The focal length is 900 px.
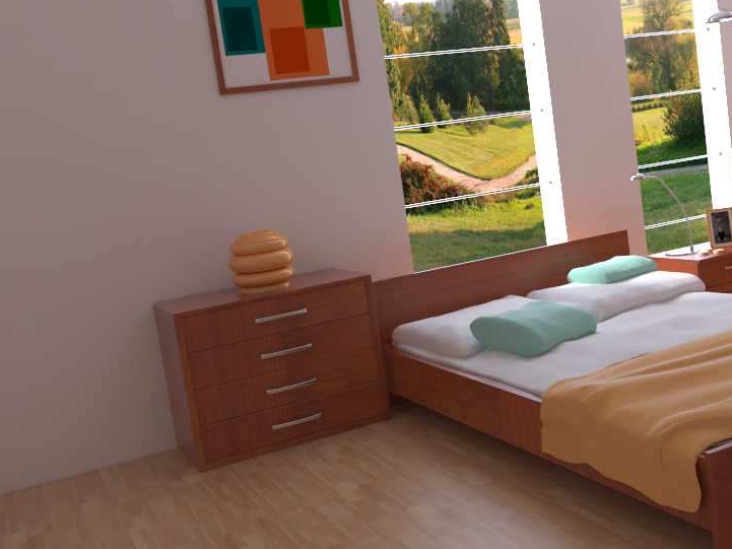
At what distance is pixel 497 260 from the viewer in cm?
414

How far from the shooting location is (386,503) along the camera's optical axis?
2904mm

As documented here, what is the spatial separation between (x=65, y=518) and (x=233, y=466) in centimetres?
61

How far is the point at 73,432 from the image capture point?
370cm

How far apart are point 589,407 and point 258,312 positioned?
1.47 metres

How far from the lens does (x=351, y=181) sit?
13.4 feet

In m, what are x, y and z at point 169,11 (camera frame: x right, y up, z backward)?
(-0.81, 1.08, -3.73)

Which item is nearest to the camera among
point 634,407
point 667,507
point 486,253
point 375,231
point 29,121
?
point 667,507

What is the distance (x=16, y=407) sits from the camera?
11.9 ft

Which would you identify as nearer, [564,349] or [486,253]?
[564,349]

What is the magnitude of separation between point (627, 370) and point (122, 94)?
2261mm

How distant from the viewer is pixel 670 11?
22.0ft

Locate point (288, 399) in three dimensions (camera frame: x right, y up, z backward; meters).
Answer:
(-0.30, -0.49, -3.62)

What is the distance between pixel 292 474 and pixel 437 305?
3.58 feet

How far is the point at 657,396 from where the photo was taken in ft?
8.29

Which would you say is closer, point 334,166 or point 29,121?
point 29,121

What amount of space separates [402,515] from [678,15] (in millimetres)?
5280

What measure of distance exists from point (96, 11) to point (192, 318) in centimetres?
129

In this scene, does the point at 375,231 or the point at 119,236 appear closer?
the point at 119,236

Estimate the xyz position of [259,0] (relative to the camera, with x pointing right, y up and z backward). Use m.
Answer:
(-0.46, 1.18, -3.87)

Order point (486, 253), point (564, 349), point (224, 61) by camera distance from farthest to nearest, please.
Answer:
point (486, 253) → point (224, 61) → point (564, 349)

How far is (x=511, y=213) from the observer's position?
22.1 feet

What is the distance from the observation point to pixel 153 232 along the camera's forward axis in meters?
3.77
